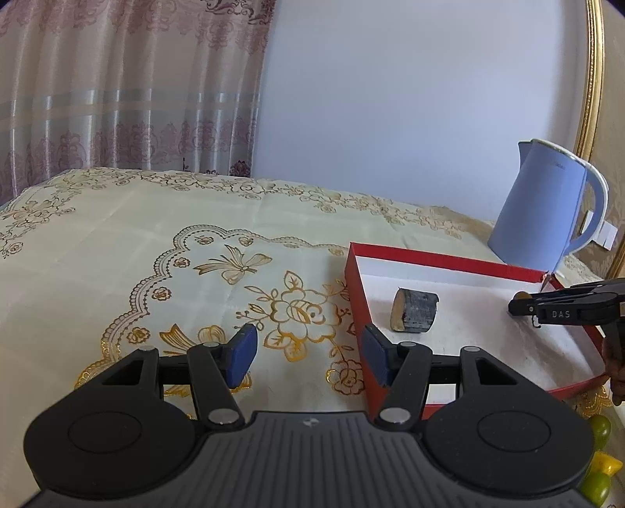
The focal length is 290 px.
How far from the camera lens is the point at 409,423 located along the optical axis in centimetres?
5.8

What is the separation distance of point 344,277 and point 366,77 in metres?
0.950

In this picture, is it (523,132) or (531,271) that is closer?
(531,271)

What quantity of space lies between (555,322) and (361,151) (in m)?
0.979

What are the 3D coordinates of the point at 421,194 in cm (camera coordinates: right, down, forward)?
(42.2, -24.7, 103.6)

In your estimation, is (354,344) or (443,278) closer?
(354,344)

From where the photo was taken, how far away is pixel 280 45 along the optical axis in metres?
0.969

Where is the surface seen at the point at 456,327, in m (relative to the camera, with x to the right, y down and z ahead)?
(0.140, 0.065, 0.251)

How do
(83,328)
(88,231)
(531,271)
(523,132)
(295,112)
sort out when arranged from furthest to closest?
(295,112) > (523,132) > (531,271) > (88,231) > (83,328)

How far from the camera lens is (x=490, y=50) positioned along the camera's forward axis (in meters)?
0.675

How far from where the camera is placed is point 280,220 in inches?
15.45

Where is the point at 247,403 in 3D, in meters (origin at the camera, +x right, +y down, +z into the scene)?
(-0.038, 0.087, 0.158)

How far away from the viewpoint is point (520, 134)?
0.763 m

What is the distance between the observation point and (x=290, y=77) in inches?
40.29

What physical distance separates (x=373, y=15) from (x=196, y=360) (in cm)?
121.6

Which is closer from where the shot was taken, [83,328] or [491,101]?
[83,328]

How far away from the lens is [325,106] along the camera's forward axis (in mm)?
1032

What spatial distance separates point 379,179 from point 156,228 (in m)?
0.924

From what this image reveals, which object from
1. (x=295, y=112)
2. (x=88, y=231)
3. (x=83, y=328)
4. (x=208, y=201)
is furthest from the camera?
(x=295, y=112)

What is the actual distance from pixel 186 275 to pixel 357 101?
3.248 ft

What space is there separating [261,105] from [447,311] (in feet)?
3.806

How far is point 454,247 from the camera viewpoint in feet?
1.416

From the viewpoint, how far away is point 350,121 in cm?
102.3
